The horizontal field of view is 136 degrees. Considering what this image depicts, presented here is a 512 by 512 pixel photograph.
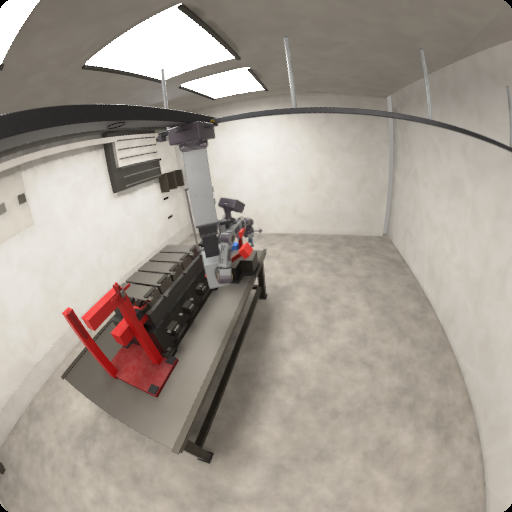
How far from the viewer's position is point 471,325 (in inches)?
59.89

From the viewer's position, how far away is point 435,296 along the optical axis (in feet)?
8.176

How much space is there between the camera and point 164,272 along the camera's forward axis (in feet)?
5.642

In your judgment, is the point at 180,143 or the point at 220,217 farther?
the point at 220,217

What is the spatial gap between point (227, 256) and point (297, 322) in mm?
1849

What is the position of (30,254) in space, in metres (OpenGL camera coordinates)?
(-3.126, 0.021, -1.797)

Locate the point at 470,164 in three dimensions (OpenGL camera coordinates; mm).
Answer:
(2595, 1107, -1490)

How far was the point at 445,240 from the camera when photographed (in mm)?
2278

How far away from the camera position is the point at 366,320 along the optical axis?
103.70 inches

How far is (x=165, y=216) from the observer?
196.82 inches

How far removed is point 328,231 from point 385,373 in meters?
3.902

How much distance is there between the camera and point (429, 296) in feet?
8.800

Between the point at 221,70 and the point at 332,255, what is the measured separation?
394.6 centimetres

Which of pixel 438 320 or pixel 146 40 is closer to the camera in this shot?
pixel 146 40

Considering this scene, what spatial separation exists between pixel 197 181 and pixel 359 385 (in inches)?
95.69

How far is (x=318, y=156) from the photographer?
173.24 inches

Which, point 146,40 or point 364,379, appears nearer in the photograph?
point 146,40

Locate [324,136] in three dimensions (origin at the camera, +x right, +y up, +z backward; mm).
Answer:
(1534, 2676, -4137)

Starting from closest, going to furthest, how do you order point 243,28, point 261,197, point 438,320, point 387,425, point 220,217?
point 243,28
point 387,425
point 438,320
point 261,197
point 220,217

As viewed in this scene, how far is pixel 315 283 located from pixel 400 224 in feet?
8.432

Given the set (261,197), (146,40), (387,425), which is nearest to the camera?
(146,40)

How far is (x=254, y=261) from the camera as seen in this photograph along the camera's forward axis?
8.253ft

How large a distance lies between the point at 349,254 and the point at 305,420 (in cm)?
346.0
